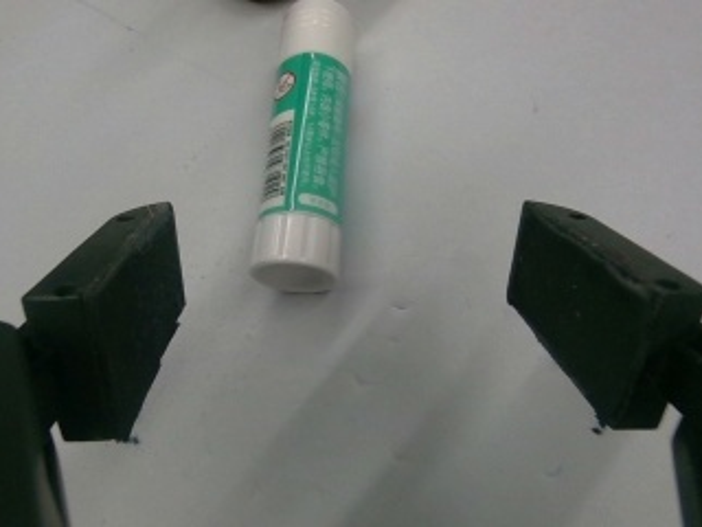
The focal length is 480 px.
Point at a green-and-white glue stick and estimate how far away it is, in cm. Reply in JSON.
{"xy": [306, 152], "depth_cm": 13.6}
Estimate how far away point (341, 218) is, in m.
0.139
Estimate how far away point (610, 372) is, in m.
0.080
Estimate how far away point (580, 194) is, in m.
0.138
